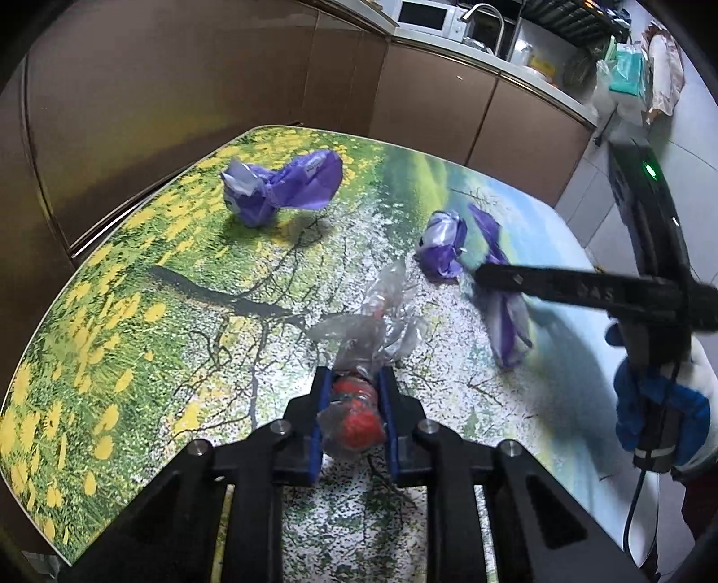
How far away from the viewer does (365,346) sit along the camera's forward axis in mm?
143

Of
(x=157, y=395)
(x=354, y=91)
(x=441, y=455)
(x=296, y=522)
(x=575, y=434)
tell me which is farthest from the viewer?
(x=354, y=91)

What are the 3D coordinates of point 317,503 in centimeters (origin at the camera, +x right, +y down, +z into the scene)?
(-1.6, 8.8, 9.6)

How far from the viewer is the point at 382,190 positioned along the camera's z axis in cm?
28.5

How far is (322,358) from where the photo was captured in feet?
0.475

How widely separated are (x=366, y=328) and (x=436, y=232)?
0.100 meters

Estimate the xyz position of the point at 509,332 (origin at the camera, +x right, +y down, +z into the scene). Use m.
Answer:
(0.105, 0.020, 0.166)

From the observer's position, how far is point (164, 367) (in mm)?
121

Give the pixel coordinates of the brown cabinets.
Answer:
[189,81]

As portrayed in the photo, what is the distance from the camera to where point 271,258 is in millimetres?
188

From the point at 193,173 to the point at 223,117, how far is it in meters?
0.164

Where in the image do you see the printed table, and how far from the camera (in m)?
(135, 251), 0.169 m

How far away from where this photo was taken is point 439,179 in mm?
346

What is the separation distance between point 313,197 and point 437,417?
16.5 cm

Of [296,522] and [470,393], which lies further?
[470,393]

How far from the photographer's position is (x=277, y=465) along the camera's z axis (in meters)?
0.062

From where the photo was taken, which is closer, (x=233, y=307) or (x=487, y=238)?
(x=233, y=307)

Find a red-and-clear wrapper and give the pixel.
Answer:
(355, 408)

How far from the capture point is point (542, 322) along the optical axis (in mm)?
198

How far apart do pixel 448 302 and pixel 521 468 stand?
0.481ft
